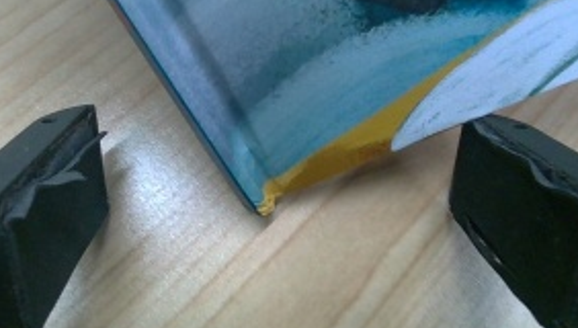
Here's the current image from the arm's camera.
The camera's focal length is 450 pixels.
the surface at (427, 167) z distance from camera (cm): 11.1
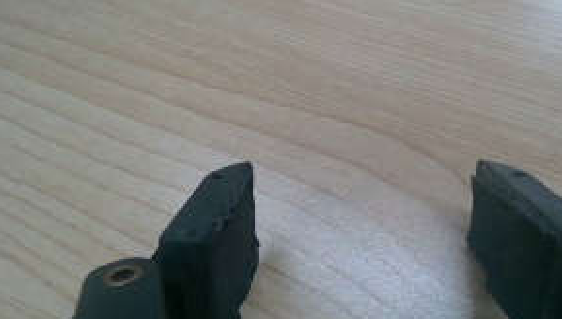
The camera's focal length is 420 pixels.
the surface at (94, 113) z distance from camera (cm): 15.4
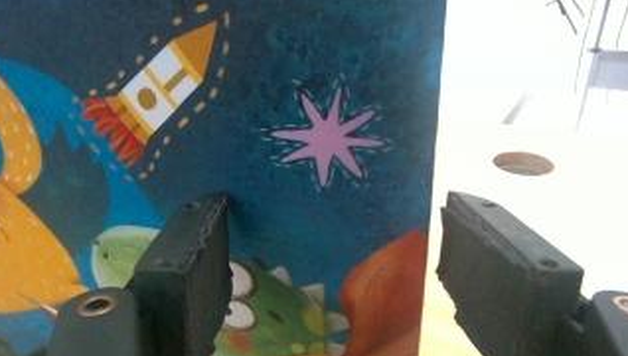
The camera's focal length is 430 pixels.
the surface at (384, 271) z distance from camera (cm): 9.7
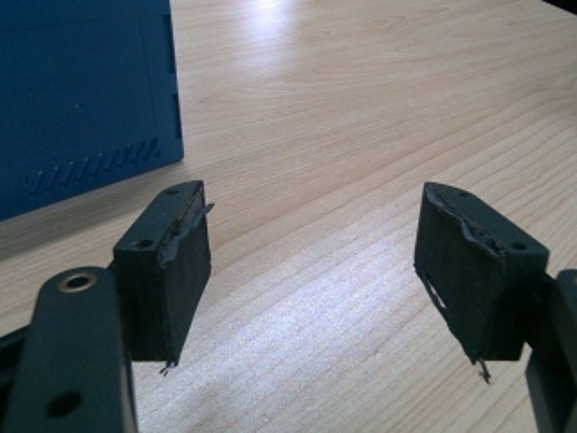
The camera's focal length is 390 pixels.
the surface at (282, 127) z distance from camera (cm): 24.3
